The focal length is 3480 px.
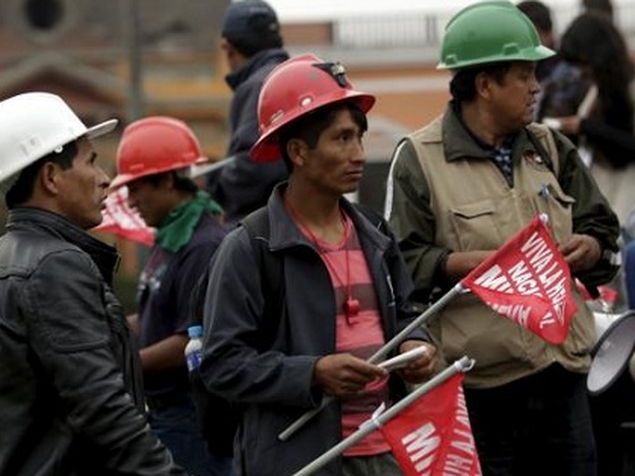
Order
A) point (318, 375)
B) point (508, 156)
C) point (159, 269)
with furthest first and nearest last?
1. point (159, 269)
2. point (508, 156)
3. point (318, 375)

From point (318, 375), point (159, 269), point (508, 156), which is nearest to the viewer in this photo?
point (318, 375)

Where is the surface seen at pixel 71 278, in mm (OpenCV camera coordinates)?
(-692, 115, 9806)

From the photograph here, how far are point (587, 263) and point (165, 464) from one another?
9.90 ft

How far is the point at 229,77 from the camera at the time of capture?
16.7 metres

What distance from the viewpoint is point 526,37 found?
12.6 m

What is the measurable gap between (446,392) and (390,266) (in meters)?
0.86

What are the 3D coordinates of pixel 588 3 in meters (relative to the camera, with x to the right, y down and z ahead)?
(1.47, -1.27, 18.87)

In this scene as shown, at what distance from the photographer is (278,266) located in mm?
10943

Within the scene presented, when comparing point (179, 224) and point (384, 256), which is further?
point (179, 224)

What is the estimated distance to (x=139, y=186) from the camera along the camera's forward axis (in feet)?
51.0

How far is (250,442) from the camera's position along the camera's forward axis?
11.0 metres

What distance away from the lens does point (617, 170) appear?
17.3 meters

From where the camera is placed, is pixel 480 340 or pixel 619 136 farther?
pixel 619 136

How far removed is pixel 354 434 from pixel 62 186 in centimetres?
115

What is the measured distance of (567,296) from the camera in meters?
11.5

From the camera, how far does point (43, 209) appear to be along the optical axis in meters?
10.2

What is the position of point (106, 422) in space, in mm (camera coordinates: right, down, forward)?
(-585, 511, 9649)

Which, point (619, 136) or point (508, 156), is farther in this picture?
point (619, 136)

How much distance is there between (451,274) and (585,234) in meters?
0.67

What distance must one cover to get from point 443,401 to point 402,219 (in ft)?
5.98

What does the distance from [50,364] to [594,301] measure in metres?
3.80

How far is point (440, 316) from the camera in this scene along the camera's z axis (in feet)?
40.6
